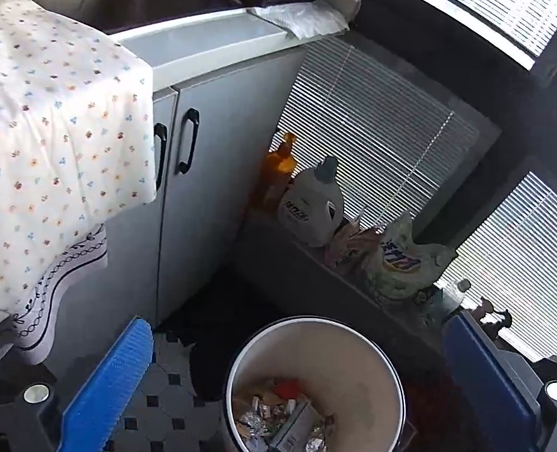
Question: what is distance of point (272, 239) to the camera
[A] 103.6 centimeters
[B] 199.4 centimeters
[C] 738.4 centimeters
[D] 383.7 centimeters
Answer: [A]

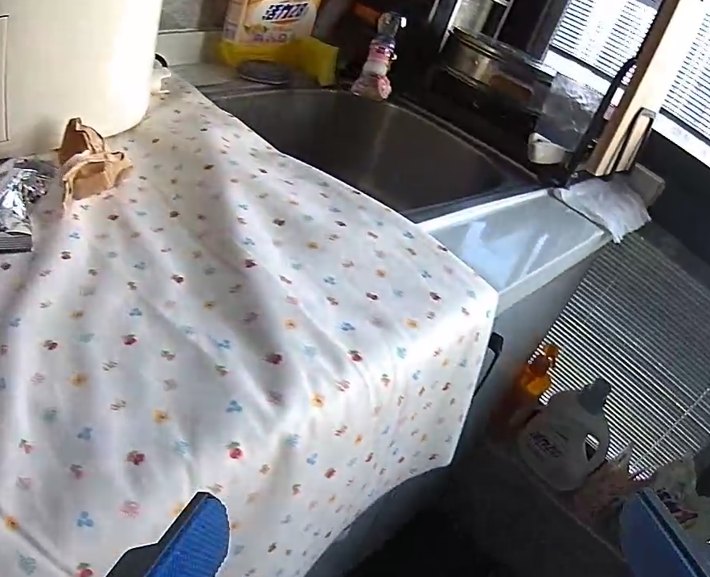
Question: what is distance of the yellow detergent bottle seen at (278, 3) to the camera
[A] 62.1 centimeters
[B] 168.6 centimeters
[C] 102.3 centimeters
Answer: [A]

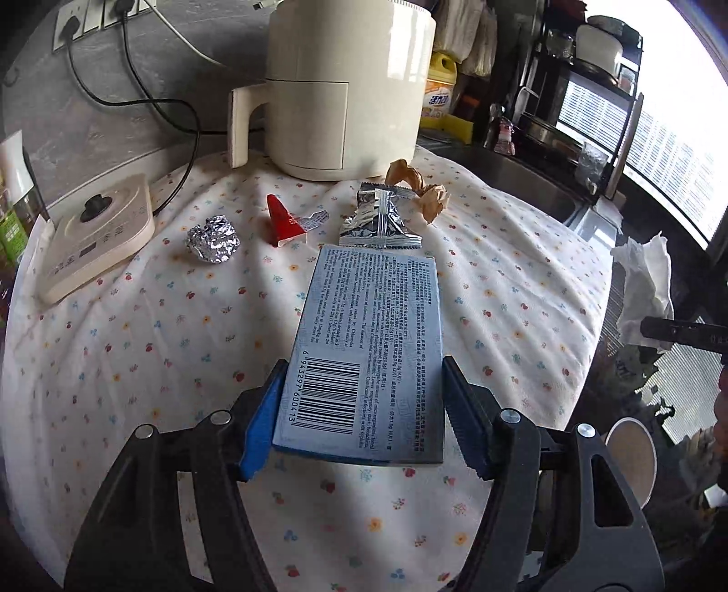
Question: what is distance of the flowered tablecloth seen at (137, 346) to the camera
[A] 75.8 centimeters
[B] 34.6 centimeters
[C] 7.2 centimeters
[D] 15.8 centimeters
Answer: [D]

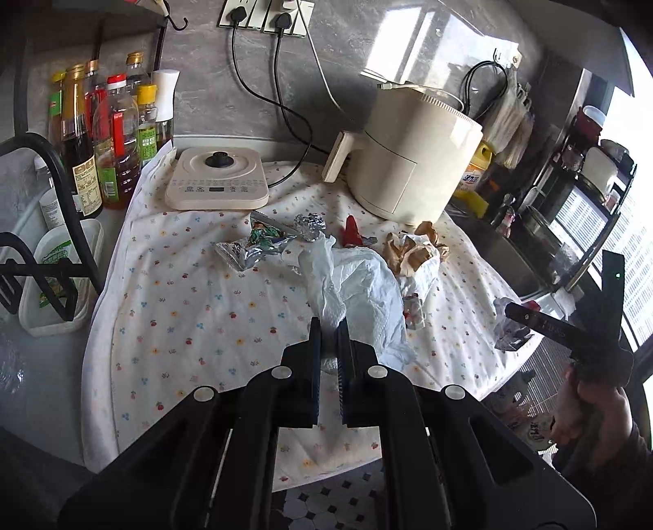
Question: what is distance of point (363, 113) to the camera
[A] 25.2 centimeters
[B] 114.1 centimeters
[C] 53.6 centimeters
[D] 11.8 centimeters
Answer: [C]

